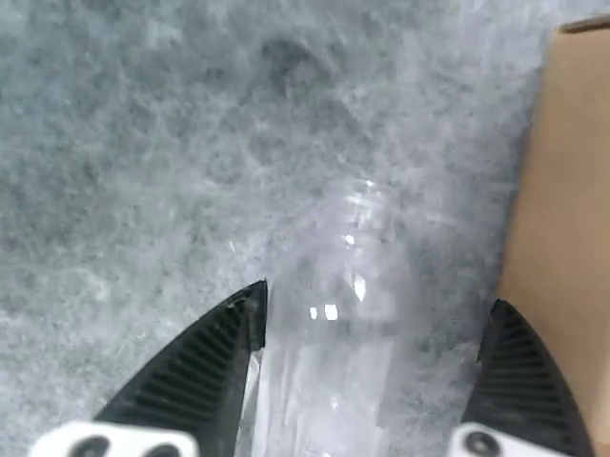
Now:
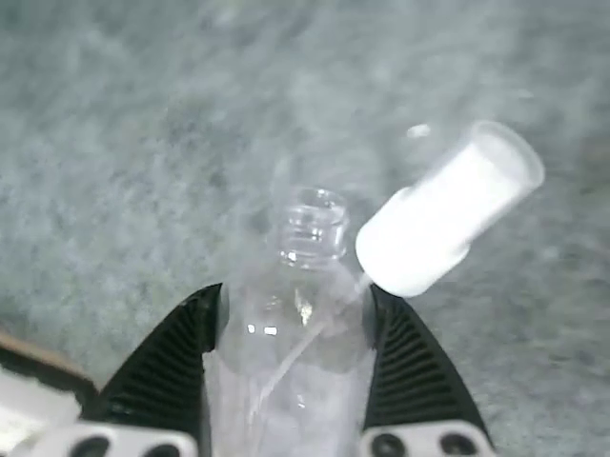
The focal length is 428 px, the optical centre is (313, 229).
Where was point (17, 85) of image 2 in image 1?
out of view
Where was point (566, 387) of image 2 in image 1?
out of view
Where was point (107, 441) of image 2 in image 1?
on the gripper
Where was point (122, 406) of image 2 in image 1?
on the gripper
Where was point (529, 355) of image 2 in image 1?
out of view
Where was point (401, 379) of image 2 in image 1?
on the gripper
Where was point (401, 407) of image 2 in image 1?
on the gripper
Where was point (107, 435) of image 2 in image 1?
on the gripper
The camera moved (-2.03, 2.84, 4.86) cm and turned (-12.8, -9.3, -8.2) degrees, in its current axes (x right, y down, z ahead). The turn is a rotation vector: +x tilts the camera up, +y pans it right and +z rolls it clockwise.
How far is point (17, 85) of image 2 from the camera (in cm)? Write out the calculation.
Same point in image 1: out of view, so can't triangulate
Depth ≈ 11.0 cm
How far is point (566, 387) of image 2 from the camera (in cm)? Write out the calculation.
Same point in image 1: out of view, so can't triangulate
Depth ≈ 14.3 cm
